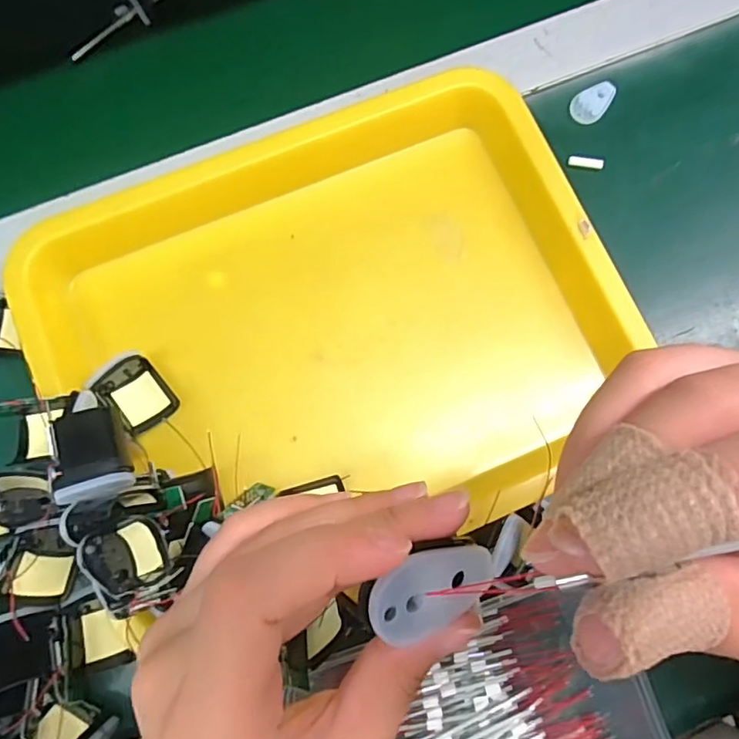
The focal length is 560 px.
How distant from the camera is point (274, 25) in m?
0.431

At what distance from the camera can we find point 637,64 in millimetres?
382

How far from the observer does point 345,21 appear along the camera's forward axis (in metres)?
0.458

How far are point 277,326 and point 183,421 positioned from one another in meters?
0.081

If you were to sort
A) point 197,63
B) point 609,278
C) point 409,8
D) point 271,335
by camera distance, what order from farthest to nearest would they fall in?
point 409,8, point 197,63, point 271,335, point 609,278

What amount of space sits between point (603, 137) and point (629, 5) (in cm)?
10.7

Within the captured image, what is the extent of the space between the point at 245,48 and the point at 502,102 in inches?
8.28

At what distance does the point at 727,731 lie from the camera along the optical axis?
28.3 centimetres

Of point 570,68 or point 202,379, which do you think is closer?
point 202,379

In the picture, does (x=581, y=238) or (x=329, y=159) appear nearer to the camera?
(x=581, y=238)

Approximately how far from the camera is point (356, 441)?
0.338 metres

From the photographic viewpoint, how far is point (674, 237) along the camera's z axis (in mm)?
365

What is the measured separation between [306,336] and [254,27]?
0.817ft

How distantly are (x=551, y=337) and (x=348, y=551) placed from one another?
261 millimetres

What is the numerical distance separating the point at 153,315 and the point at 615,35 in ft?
1.208

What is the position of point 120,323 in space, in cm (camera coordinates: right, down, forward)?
(-15.1, -2.8, 35.1)

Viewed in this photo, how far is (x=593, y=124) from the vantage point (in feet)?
1.252

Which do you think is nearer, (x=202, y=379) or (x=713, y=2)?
(x=202, y=379)

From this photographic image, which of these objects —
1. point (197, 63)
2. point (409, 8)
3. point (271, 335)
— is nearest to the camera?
point (271, 335)

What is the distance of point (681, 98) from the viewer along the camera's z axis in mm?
382

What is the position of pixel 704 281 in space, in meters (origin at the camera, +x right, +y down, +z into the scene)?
(0.221, -0.058, 0.361)

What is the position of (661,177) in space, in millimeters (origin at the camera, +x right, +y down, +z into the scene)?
(198, -130, 374)

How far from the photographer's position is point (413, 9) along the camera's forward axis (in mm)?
505
